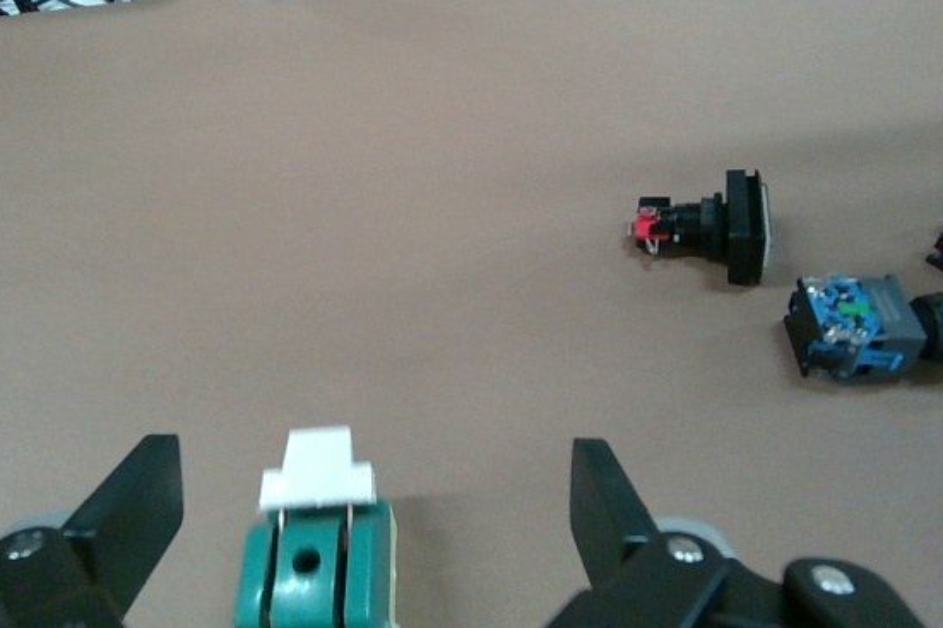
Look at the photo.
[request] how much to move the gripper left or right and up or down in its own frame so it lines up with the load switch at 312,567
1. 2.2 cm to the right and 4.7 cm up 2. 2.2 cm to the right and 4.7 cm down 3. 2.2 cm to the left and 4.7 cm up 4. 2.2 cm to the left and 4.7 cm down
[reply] 4
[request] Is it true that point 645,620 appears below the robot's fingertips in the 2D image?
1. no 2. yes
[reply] 2
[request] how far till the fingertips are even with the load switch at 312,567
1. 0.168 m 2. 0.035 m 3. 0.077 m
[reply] 2
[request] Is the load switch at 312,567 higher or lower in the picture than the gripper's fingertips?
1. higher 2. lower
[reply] 2
